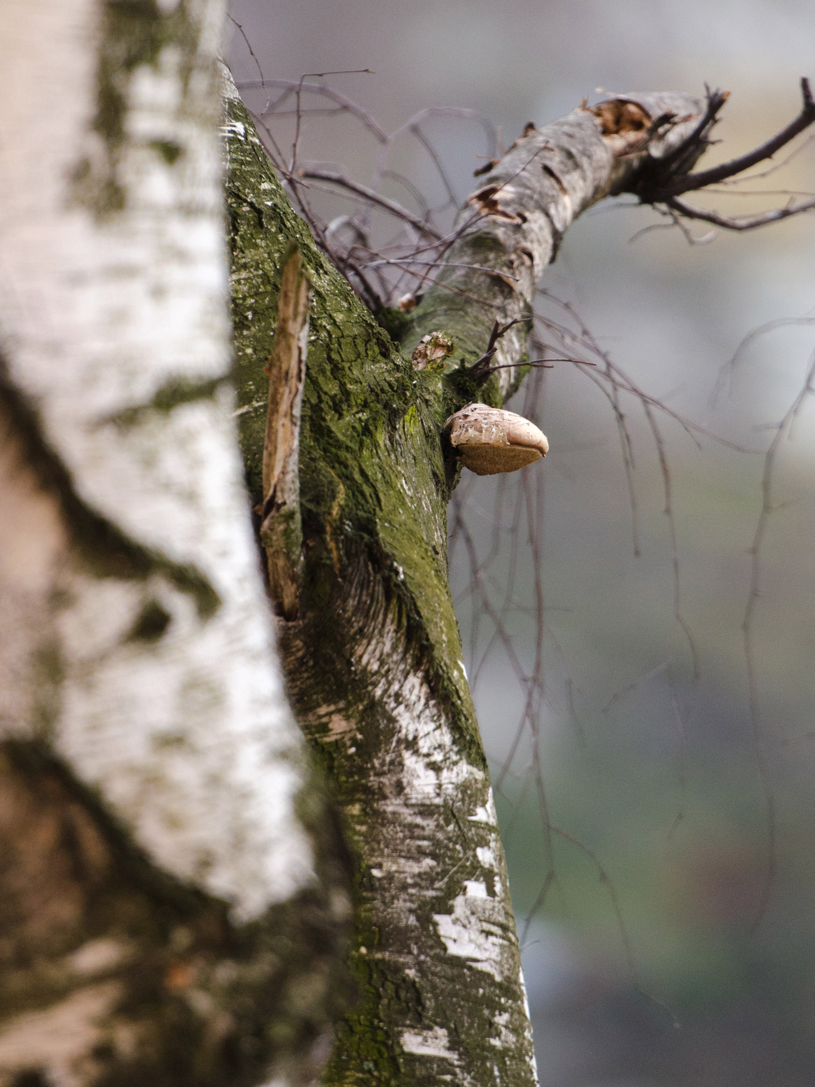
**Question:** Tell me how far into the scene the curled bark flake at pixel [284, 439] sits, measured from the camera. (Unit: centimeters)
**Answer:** Around 91 cm.

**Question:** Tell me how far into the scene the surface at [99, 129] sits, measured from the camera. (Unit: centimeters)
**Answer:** Around 71 cm.

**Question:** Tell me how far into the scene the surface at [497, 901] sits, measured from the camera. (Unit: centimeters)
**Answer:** Around 107 cm.

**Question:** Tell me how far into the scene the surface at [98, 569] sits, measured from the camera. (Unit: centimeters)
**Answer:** Around 71 cm.

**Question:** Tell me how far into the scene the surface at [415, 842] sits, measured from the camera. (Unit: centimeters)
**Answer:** Around 105 cm.

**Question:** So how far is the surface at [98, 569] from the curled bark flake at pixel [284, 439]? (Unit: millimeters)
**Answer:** Around 250 mm.

